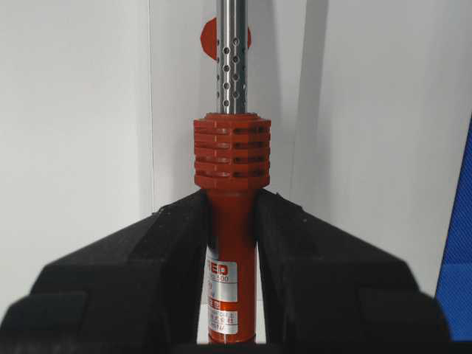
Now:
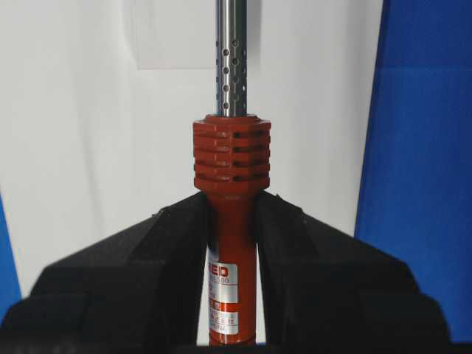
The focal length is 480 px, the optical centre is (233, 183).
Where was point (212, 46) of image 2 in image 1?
hidden
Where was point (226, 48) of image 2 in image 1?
moved
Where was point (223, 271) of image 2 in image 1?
moved
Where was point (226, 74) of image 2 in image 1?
moved
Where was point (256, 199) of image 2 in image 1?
on the gripper
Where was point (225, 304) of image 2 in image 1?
moved
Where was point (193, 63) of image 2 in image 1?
hidden
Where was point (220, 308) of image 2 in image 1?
moved
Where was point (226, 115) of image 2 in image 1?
moved
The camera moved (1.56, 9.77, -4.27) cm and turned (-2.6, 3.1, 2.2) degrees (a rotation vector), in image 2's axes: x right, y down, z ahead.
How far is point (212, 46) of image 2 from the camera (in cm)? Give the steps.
Match in image 1: hidden, so can't triangulate
Depth ≈ 26.7 cm
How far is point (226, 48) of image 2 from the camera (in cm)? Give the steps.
Match in image 1: it moved, so can't triangulate
Depth ≈ 14.3 cm
